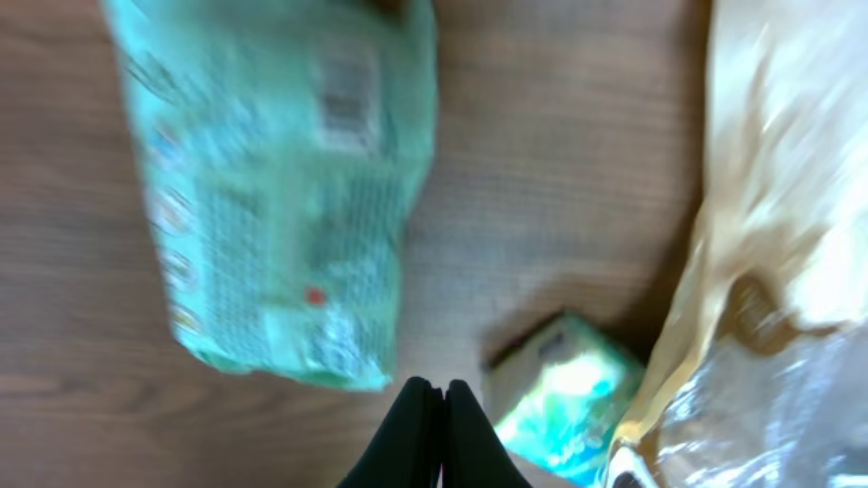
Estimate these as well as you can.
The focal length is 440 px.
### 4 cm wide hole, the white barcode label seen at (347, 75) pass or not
yep

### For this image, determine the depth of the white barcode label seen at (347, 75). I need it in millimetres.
approximately 112 mm

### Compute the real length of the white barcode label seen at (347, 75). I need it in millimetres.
approximately 27 mm

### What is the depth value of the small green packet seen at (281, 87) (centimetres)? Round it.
approximately 11 cm

